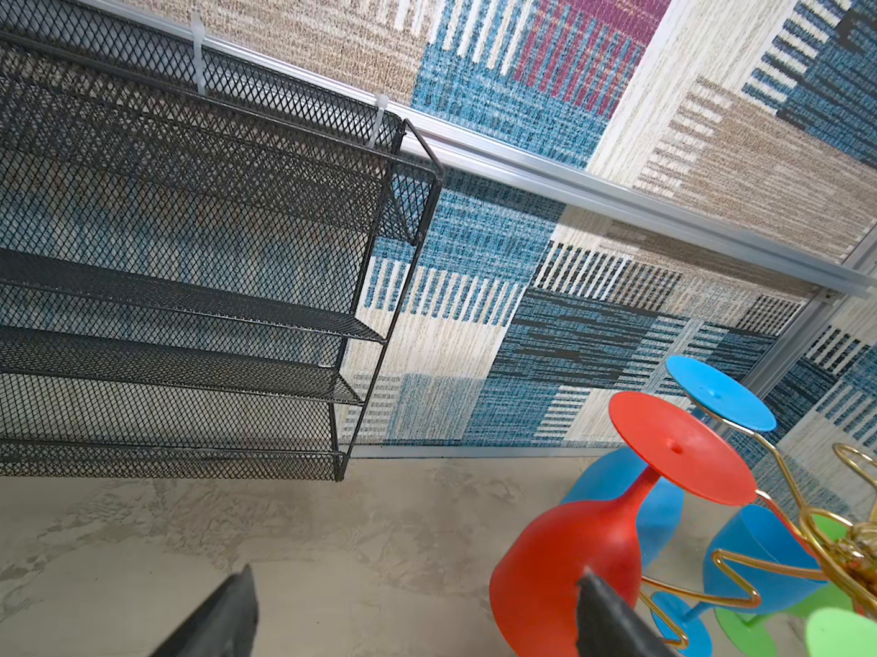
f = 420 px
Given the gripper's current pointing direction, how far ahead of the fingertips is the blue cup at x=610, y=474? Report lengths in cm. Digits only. 20.5
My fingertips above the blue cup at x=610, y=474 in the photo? no
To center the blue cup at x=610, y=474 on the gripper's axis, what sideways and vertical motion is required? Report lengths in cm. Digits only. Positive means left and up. (-16.5, -14.6)
